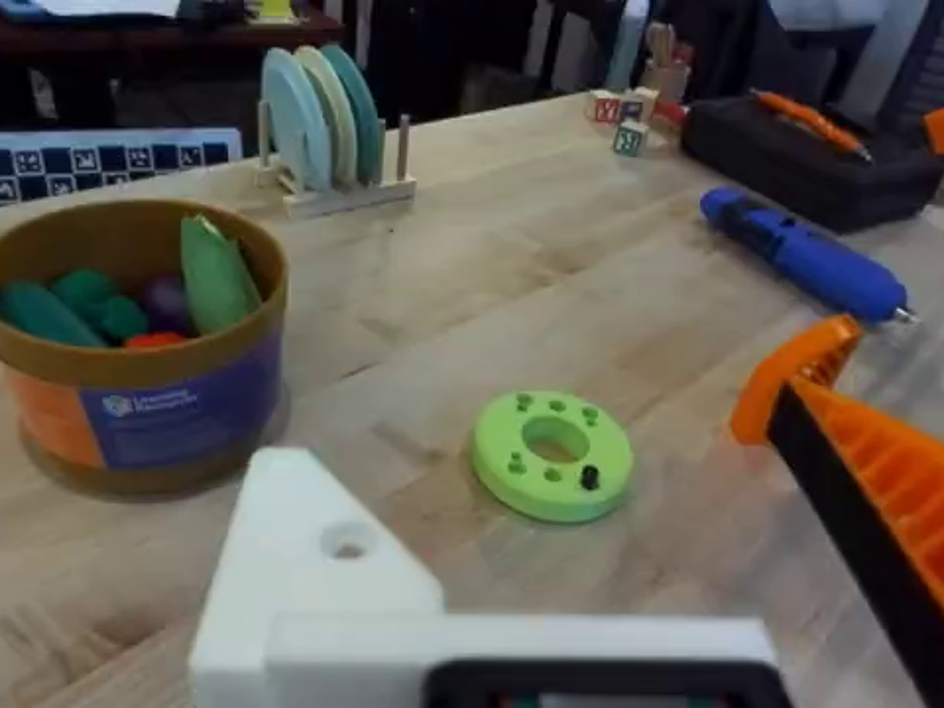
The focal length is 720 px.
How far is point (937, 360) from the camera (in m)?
0.556
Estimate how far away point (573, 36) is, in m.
2.614
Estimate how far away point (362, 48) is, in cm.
273.8
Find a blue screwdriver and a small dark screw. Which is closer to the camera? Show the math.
Blue screwdriver: at (838, 276), depth ≈ 57.8 cm
Small dark screw: at (590, 478), depth ≈ 36.7 cm
Comparison: 36.7 < 57.8
Answer: small dark screw
